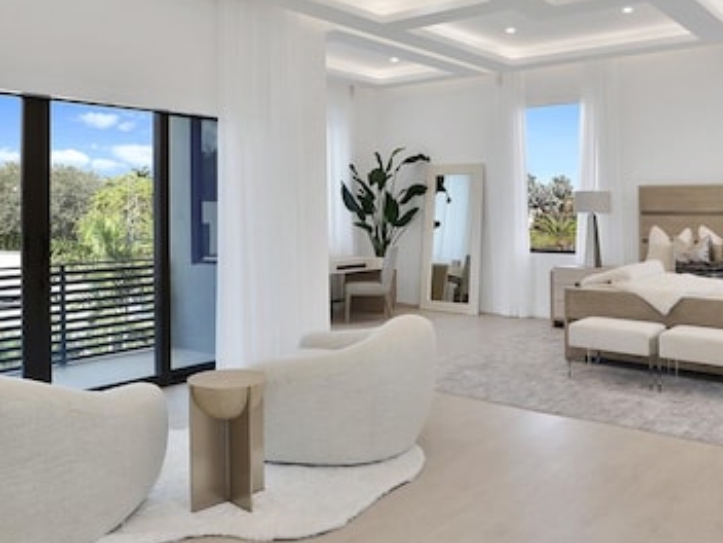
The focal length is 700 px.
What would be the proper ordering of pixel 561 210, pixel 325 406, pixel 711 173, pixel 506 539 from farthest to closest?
pixel 561 210 > pixel 711 173 > pixel 325 406 > pixel 506 539

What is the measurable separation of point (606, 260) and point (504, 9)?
3215 millimetres

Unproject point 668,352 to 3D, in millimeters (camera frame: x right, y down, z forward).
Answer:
(2129, 561, 4832)

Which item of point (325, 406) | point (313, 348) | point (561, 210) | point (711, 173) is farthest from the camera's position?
point (561, 210)

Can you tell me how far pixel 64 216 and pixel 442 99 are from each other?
5.51 meters

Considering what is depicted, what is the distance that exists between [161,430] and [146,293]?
2.54 meters

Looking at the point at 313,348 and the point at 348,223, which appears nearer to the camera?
the point at 313,348

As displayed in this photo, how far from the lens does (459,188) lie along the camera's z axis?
8.79 m

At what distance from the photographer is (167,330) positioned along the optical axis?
541 centimetres

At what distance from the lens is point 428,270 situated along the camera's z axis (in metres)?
8.99

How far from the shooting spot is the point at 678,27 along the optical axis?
661 centimetres

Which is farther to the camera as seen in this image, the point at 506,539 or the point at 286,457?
the point at 286,457

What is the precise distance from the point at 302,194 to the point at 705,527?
4.09 metres

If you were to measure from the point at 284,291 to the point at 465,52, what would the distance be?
3.19m

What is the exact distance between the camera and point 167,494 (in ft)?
10.5

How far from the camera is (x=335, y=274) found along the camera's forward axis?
8.25 m

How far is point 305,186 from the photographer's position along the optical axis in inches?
238

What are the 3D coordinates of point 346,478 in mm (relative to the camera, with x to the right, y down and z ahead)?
(-70, 968, 3319)

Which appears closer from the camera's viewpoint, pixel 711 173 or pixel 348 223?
pixel 711 173

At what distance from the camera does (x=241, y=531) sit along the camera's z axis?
2.81 meters

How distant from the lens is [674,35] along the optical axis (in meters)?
6.59

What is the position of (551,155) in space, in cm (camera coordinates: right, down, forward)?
(226, -138, 831)

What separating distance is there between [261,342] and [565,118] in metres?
4.72
